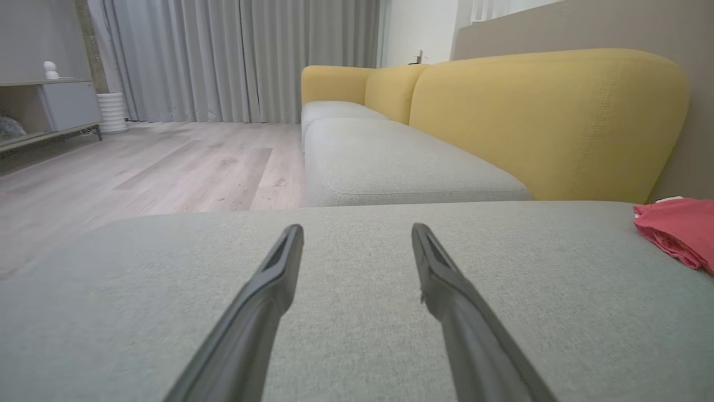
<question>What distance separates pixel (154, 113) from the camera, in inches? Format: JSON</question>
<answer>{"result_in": 121.0}</answer>
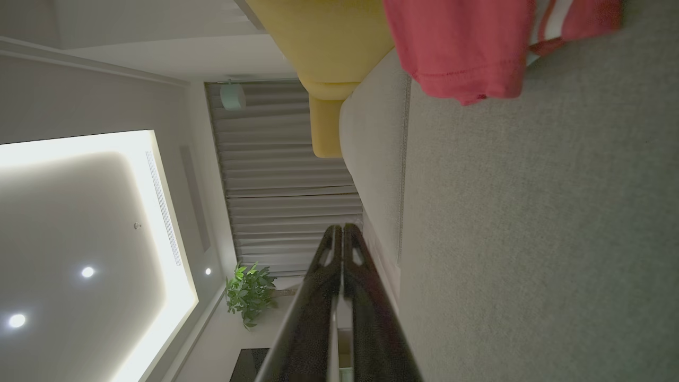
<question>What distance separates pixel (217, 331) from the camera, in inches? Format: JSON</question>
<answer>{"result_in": 126.2}</answer>
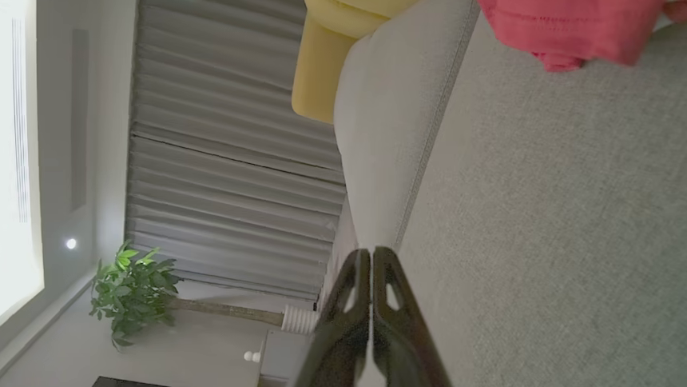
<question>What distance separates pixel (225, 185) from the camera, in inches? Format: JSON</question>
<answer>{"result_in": 150.9}</answer>
